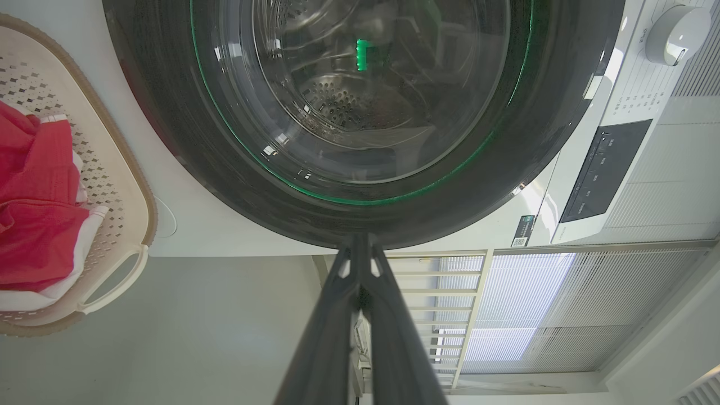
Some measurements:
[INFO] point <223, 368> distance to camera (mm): 736
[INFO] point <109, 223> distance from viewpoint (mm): 388
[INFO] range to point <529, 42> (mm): 269
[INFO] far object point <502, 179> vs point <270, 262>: point <270, 262>
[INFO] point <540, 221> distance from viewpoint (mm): 411
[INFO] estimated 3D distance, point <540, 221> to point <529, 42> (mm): 262
